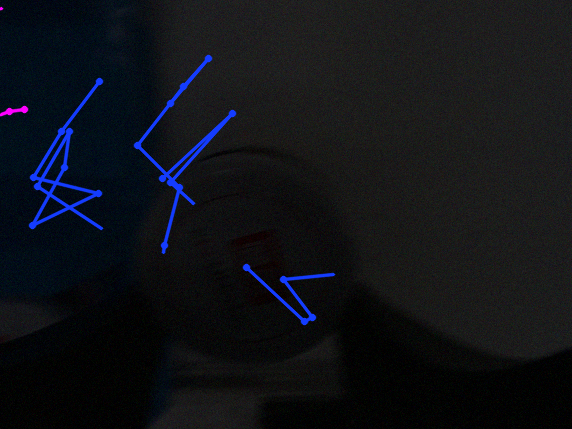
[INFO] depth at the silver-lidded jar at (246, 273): 0.108 m
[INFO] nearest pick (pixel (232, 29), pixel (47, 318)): Pixel (47, 318)
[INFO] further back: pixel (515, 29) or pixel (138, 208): Pixel (515, 29)
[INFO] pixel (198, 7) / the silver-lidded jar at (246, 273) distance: 0.206 m
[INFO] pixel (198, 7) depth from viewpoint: 0.250 m
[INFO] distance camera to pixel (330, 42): 0.265 m
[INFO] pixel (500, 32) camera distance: 0.273 m
